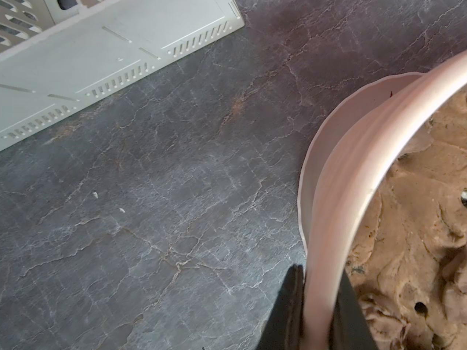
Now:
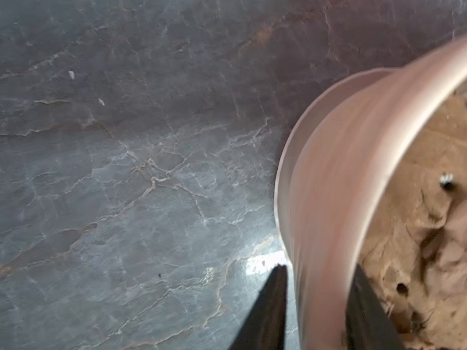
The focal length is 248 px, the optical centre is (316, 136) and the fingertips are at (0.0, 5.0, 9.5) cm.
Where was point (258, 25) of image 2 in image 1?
[231, 99]
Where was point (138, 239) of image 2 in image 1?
[178, 320]
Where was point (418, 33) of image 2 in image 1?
[387, 48]
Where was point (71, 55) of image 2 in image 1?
[92, 179]
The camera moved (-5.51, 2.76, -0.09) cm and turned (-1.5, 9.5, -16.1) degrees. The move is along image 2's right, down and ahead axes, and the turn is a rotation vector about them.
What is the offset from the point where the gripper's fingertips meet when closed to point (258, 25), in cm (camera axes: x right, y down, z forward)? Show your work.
In image 1: (231, 99)
Lens distortion: small
With the camera's turn undone = (231, 99) rotated by (1.5, -9.5, 16.1) degrees = (198, 60)
Parallax in x = 198 - 258 = -60 px
Pixels from centre = 198 - 316 = -118 px
Depth = (focal length × move right - pixels from centre × move ahead) / parallax = (248 × (-5.51) - (-118) × (-0.09)) / (-60) = (-1366.48 - 10.62) / (-60) = -1377.1 / (-60) = 23.0 cm
Right of the camera ≈ -5.4 cm
Down from the camera ≈ -9.7 cm
From the fingertips = (right, down, depth) - fingertips = (-5.4, -9.7, 23.0) - (0.0, 5.0, 9.5) = (-5.4, -14.7, 13.5) cm
Would the fingertips close on that exact spot? no
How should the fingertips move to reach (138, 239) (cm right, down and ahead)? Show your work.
In image 1: (178, 320)
Lens distortion: small
With the camera's turn undone = (178, 320) rotated by (1.5, -9.5, 16.1) degrees = (69, 278)
Parallax in x = 69 - 138 = -69 px
Pixels from centre = 69 - 316 = -247 px
Depth = (focal length × move right - pixels from centre × move ahead) / parallax = (248 × (-5.51) - (-247) × (-0.09)) / (-69) = (-1366.48 - 22.23) / (-69) = -1388.71 / (-69) = 20.1 cm
Right of the camera ≈ -14.4 cm
Down from the camera ≈ 7.8 cm
From the fingertips = (right, down, depth) - fingertips = (-14.4, 7.8, 20.1) - (0.0, 5.0, 9.5) = (-14.4, 2.8, 10.6) cm
Would the fingertips close on that exact spot? no
